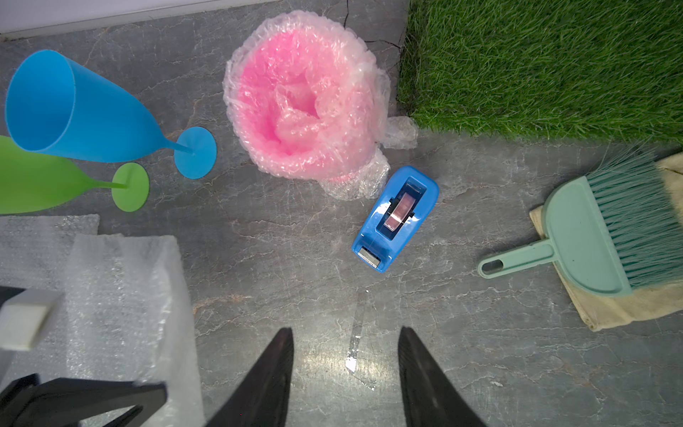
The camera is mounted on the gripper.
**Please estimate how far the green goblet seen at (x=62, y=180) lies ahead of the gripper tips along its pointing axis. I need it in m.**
around 0.206 m

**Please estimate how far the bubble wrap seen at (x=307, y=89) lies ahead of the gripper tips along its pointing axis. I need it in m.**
around 0.135 m

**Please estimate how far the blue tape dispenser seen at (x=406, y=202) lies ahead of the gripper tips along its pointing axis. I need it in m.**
around 0.166 m

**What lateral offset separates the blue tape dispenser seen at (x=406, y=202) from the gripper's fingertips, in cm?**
right: 6.5 cm

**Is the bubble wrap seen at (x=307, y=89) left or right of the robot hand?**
left

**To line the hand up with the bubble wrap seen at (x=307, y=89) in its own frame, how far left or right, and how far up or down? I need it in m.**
left: 0.029 m, up: 0.082 m

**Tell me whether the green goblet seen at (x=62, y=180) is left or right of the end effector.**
left

